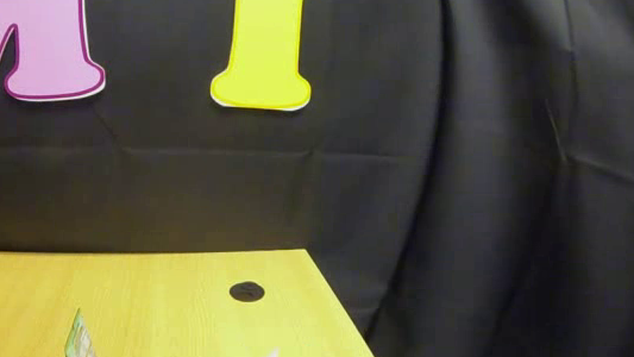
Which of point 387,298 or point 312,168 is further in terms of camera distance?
point 387,298

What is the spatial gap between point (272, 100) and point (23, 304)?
0.535 meters

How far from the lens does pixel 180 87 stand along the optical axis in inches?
20.82

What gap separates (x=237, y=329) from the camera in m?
0.474

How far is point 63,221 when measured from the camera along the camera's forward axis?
0.531 meters

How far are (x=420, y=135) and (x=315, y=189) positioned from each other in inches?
10.20

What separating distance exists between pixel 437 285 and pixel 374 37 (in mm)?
555

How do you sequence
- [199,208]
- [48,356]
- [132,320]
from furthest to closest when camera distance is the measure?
[199,208] > [132,320] > [48,356]

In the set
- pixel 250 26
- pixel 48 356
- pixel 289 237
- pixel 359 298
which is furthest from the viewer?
pixel 359 298

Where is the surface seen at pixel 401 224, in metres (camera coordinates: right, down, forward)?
(0.189, 0.106, 0.820)

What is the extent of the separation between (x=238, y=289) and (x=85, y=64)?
17.96 inches

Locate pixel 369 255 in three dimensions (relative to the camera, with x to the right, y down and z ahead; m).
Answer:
(0.120, 0.181, 0.816)

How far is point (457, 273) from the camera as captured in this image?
0.736 m

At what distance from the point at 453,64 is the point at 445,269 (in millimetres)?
462

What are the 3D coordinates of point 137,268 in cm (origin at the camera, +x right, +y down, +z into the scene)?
(-29.8, 17.4, 57.7)

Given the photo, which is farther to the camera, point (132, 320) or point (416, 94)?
point (416, 94)

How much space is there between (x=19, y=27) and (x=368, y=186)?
0.670 metres

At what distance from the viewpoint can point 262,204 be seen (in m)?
0.664

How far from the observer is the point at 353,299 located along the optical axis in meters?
0.854

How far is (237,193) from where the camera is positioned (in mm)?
637

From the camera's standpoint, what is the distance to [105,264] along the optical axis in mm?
565

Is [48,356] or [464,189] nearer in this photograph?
[48,356]

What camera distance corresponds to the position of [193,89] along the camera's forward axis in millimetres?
539
